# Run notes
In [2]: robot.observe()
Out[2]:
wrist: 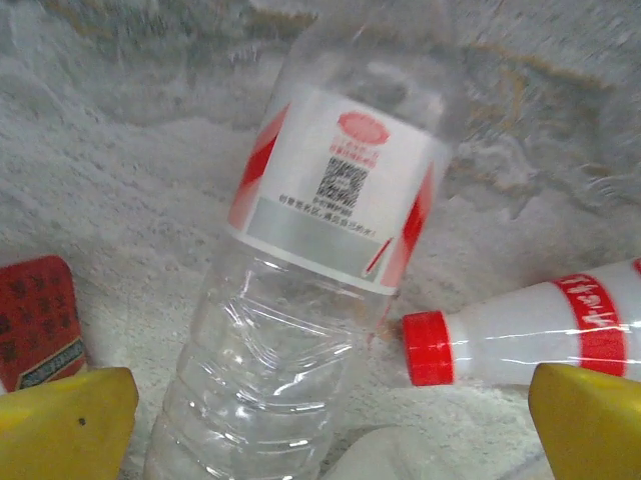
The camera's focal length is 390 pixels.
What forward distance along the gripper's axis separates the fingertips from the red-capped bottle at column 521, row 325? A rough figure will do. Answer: Counting only the direction the gripper points, the red-capped bottle at column 521, row 325 is ahead of the jaw tips by 0.05 metres.
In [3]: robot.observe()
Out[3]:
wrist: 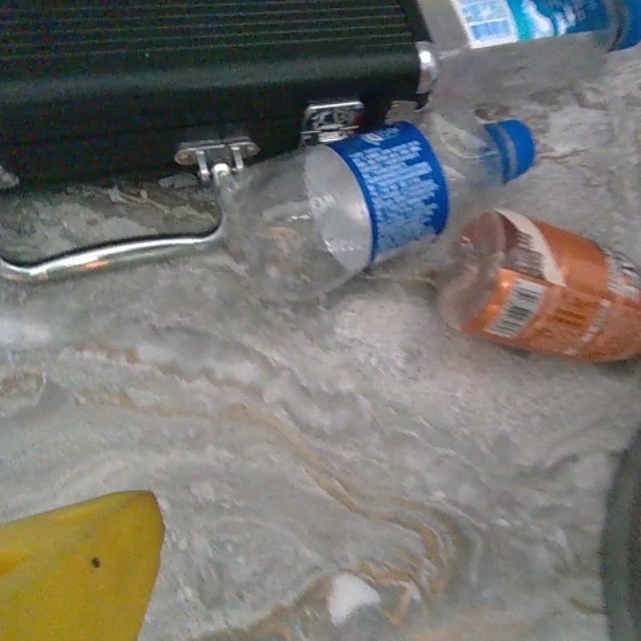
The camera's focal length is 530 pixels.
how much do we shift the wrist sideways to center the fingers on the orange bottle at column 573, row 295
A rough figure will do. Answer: The left/right gap between the gripper fingers and the orange bottle at column 573, row 295 measures 0.07 metres to the right.
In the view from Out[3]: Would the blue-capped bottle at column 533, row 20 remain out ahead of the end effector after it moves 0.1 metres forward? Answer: yes
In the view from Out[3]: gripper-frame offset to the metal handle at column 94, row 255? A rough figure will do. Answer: Measured from the fingertips in the gripper frame, the metal handle at column 94, row 255 lies 0.13 metres to the left, 0.00 metres up and 0.14 metres forward.
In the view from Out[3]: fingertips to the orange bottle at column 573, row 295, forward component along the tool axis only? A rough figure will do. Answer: Measured along the approach axis, the fingertips are short of the orange bottle at column 573, row 295 by 0.13 metres.
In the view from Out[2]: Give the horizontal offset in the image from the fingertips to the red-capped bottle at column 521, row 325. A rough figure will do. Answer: Measured sideways from the fingers, the position of the red-capped bottle at column 521, row 325 is 0.07 metres to the right.
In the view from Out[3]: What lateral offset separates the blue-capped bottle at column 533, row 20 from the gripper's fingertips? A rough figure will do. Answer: The left/right gap between the gripper fingers and the blue-capped bottle at column 533, row 20 measures 0.07 metres to the right.
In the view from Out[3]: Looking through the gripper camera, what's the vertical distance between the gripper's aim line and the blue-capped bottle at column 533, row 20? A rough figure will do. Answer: Measured in the wrist cam image, the blue-capped bottle at column 533, row 20's vertical distance from the end effector's aim line is 0.10 metres up.
